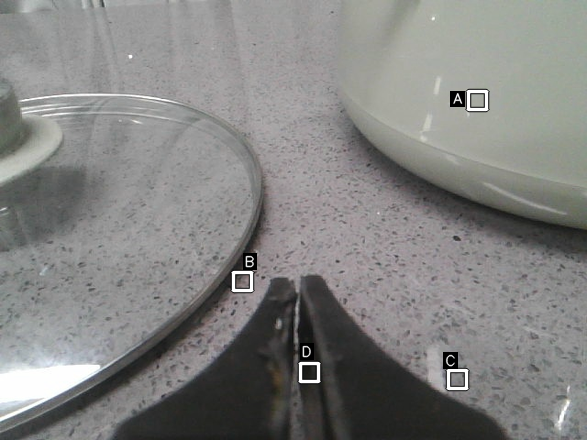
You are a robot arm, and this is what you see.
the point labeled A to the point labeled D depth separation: 8.5 centimetres
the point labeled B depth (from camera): 18.4 centimetres
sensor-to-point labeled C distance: 14.7 centimetres
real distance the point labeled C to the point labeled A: 10.2 centimetres
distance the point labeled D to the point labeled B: 9.6 centimetres
